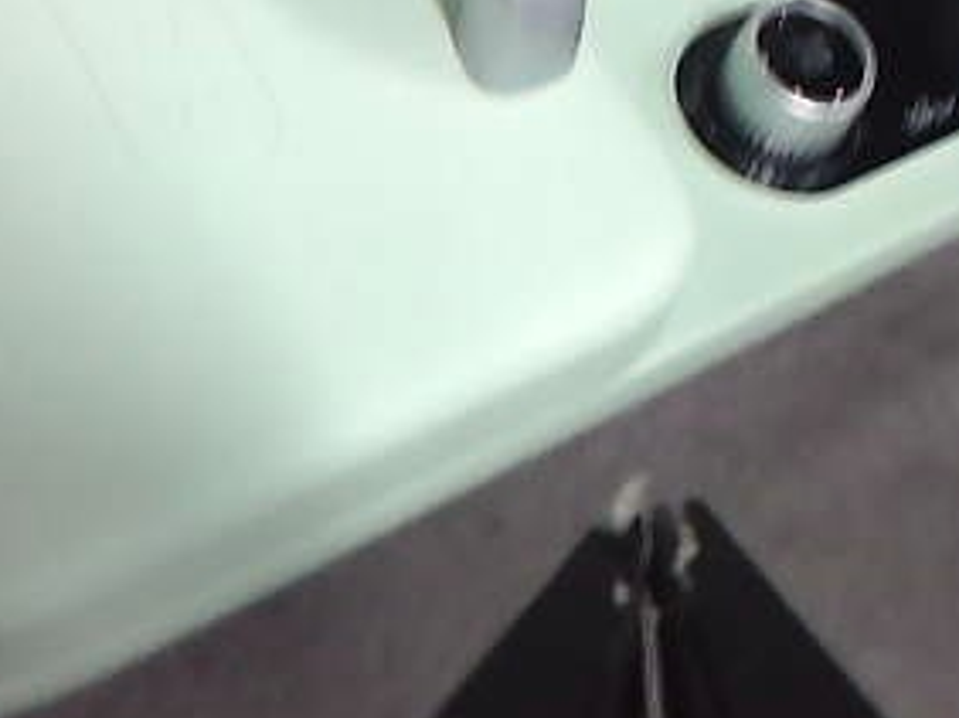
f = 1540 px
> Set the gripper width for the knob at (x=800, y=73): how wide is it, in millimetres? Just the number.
33
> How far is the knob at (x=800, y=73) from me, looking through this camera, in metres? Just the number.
0.345
